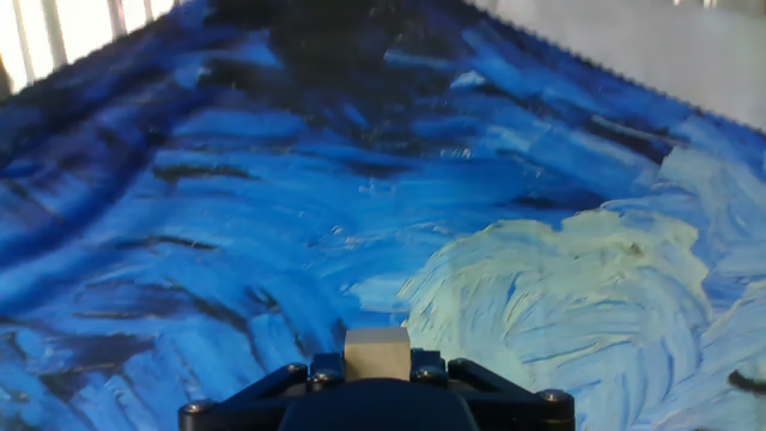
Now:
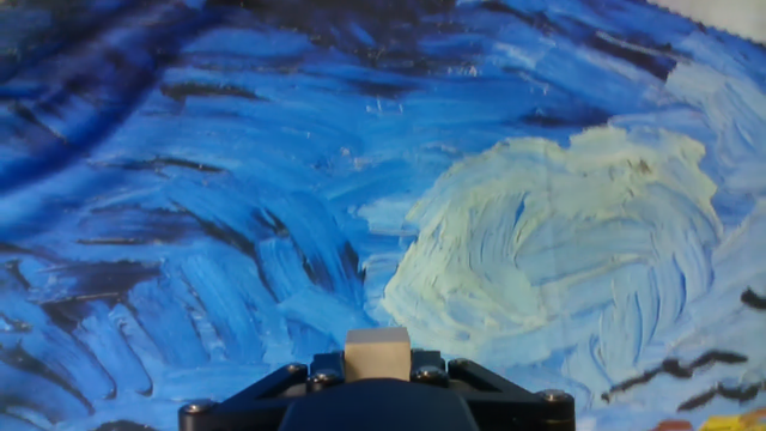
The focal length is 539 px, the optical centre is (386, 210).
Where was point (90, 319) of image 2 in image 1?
[87, 389]
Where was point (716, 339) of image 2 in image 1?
[702, 418]
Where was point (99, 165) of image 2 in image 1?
[93, 246]
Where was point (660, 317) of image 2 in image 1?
[647, 396]
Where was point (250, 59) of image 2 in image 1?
[243, 139]
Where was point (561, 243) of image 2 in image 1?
[551, 323]
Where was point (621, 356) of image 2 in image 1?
out of view
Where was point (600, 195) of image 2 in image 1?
[591, 277]
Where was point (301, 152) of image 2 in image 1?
[293, 231]
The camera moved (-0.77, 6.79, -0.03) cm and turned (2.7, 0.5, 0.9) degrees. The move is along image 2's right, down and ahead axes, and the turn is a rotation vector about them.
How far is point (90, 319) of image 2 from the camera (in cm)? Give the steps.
Match in image 1: (87, 389)
Lens distortion: small
Without the rotation = (87, 389) rotated by (-2.7, -0.5, -0.9) degrees = (79, 423)
Parallax in y = 423 - 319 = 104 px
Pixels from centre = 423 - 210 = 213 px
Depth = (focal length * move down - pixels from centre * move ahead) / parallax = (539 * 6.79 - 213 * (-0.03)) / 104 = (3659.81 - (-6.39)) / 104 = 3666.2 / 104 = 35.3 cm
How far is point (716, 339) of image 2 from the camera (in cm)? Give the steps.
Match in image 1: (702, 418)
Lens distortion: small
Without the rotation = (702, 418) rotated by (-2.7, -0.5, -0.9) degrees = (705, 442)
Parallax in y = 442 - 339 = 103 px
Pixels from centre = 442 - 210 = 232 px
Depth = (focal length * move down - pixels from centre * move ahead) / parallax = (539 * 6.79 - 232 * (-0.03)) / 103 = (3659.81 - (-6.96)) / 103 = 3666.77 / 103 = 35.6 cm
